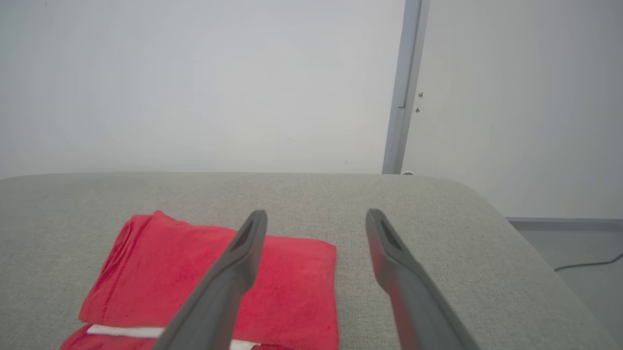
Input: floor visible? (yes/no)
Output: Yes
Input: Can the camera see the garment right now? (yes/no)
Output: Yes
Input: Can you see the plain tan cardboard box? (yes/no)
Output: No
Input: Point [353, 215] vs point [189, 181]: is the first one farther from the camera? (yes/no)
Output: No
